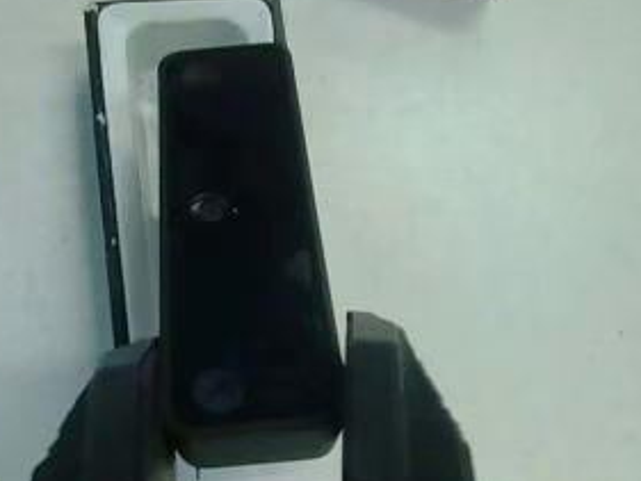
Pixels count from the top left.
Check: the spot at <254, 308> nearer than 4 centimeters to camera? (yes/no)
No
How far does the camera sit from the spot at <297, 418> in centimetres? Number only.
10.2
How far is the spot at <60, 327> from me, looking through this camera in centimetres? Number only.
16.4
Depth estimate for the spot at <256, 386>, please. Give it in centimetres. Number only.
10.4
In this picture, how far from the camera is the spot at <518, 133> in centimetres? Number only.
20.6
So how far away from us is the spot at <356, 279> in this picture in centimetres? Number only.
18.3
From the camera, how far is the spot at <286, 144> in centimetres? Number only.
13.0
